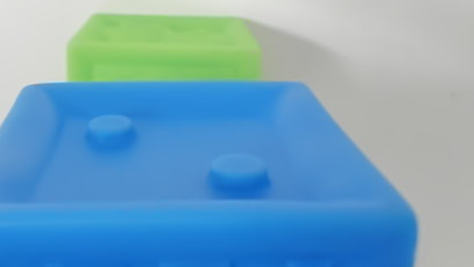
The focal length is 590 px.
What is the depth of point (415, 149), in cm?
22.3
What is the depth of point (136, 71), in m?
0.16
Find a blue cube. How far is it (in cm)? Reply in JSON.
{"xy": [139, 229], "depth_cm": 6.7}
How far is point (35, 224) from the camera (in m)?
0.07
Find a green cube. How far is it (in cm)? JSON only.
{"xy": [115, 47], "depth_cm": 16.2}
